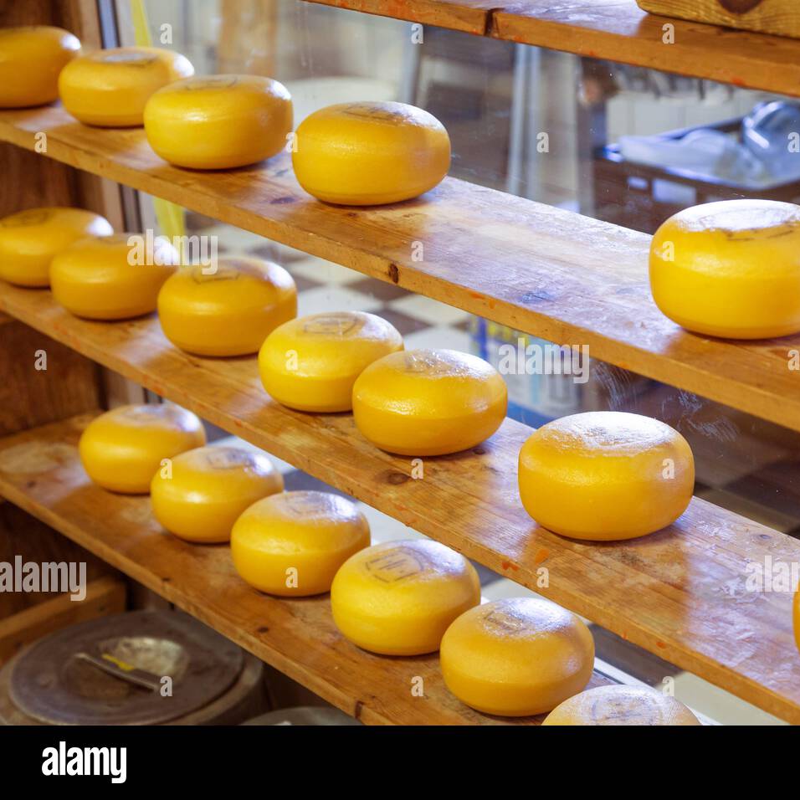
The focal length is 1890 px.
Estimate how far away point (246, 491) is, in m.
3.107
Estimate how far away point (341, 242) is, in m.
2.496
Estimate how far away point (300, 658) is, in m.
2.816
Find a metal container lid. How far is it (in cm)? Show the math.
Position in the image: (123, 672)
Endpoints: (10, 684), (243, 658)
Span in the image = sqrt((243 - 10)^2 + (684 - 658)^2) = 234 px
Actual span: about 41.2 cm
Depth = focal length * actual span / span in the image = 1890 * 41.2 / 234 = 332.8 cm
